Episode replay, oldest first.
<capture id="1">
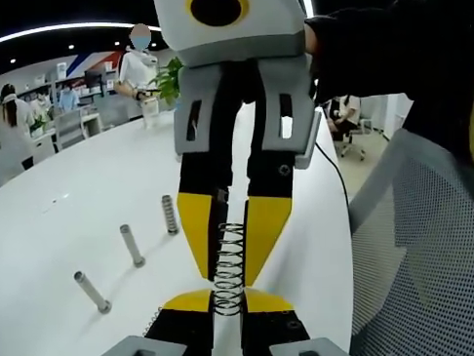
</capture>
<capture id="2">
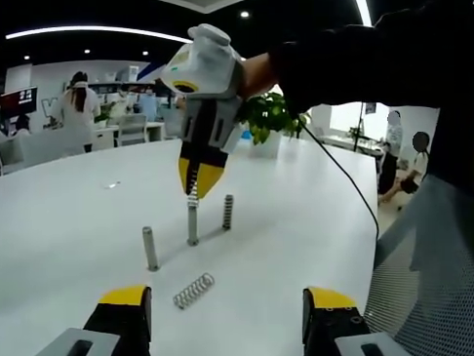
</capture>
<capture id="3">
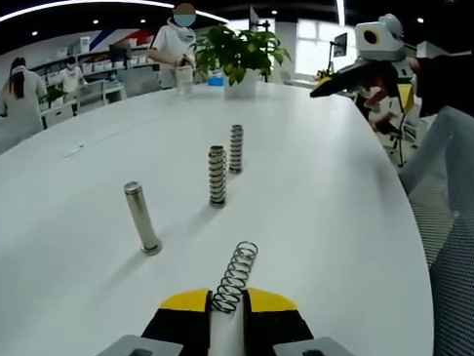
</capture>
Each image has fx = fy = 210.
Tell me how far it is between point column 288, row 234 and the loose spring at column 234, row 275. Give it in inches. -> Around 2.4in.
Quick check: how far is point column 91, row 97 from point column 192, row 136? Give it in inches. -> Somewhere around 109.9in.
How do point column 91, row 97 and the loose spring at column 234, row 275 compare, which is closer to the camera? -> The loose spring at column 234, row 275 is nearer.
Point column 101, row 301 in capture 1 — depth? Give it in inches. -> Roughly 5.8in from the viewpoint.
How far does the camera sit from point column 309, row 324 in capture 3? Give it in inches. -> The camera is 3.8in from point column 309, row 324 in capture 3.
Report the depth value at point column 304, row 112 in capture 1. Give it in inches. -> That's 3.9in.
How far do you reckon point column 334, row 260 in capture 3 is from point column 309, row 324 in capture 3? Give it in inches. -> They're about 2.4in apart.
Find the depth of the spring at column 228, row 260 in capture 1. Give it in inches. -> 4.2in or so.
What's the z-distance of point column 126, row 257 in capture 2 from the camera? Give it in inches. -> 9.4in.
